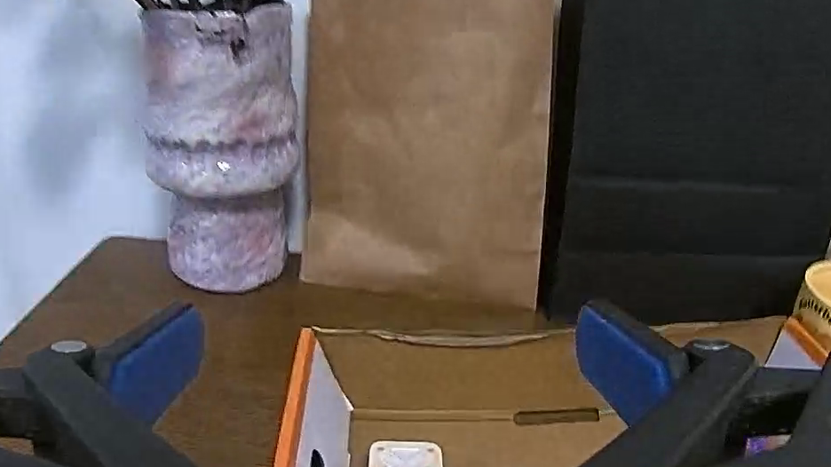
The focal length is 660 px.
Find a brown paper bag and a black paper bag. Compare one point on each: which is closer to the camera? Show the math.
Brown paper bag: pixel (427, 81), depth ≈ 53.1 cm
Black paper bag: pixel (708, 61), depth ≈ 46.0 cm
Compare the depths: 46.0 < 53.1
Closer: black paper bag
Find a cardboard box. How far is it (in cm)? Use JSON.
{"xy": [510, 409], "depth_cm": 40.2}
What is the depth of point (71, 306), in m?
0.503
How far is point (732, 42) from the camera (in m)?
0.453
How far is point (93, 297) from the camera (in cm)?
52.0
